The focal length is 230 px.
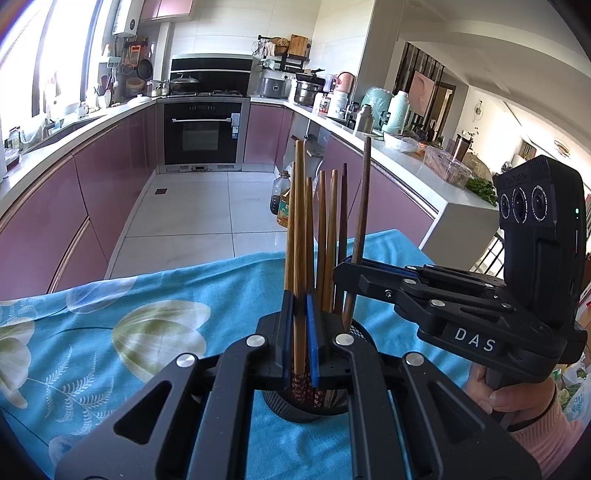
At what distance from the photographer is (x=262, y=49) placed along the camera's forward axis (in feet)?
6.034

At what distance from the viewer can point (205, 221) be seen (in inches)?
60.74

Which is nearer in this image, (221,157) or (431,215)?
(431,215)

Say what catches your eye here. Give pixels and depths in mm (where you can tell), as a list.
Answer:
- dark stick [364, 199]
- light chopstick [300, 222]
- blue floral cloth [148, 318]: 223 mm

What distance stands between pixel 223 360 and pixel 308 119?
1707 millimetres

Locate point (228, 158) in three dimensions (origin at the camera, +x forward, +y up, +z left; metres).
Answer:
(2.137, 0.809, 0.707)

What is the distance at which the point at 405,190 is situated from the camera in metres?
0.691

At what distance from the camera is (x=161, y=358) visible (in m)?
0.193

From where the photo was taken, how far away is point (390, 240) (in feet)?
1.516

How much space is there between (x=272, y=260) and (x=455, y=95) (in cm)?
497.8

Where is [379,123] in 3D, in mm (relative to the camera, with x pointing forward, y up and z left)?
(1360, 797, -562)

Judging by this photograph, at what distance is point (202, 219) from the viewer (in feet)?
5.093

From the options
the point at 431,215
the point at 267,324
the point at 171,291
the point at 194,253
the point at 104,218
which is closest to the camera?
the point at 267,324

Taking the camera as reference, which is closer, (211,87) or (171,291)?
(171,291)

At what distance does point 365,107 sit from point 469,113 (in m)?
4.105

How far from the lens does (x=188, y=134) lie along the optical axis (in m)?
1.827

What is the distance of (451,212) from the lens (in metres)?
0.556

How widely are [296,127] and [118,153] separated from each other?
1.398m
